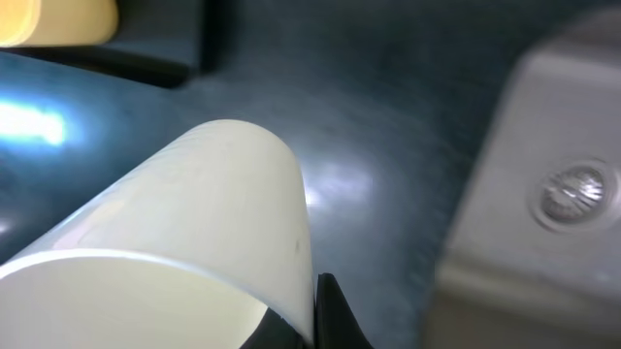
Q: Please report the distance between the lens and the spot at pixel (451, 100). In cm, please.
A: The camera is 26.0 centimeters from the spot at pixel (451, 100).
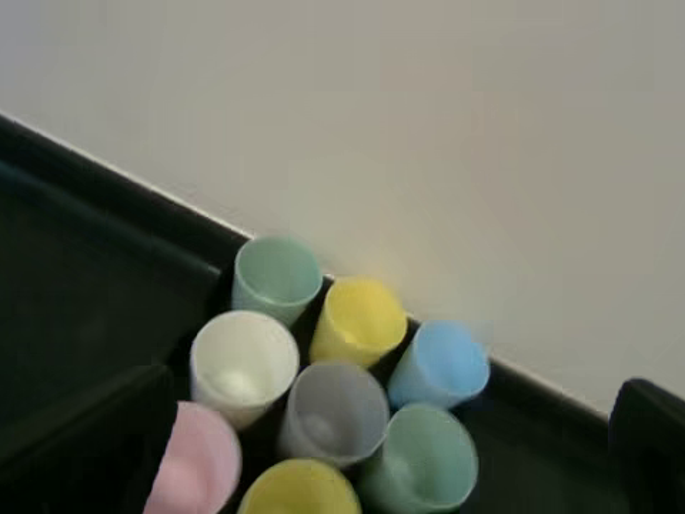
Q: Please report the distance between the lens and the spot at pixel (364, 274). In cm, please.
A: The camera is 45.5 centimeters from the spot at pixel (364, 274).
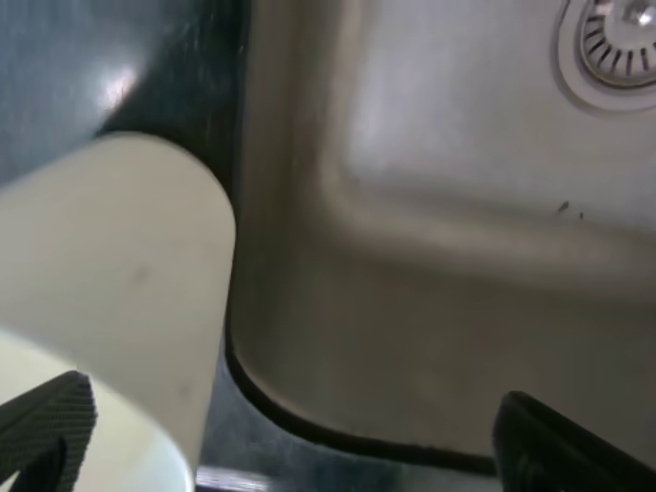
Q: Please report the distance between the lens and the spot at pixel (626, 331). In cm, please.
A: The camera is 37.0 centimeters from the spot at pixel (626, 331).
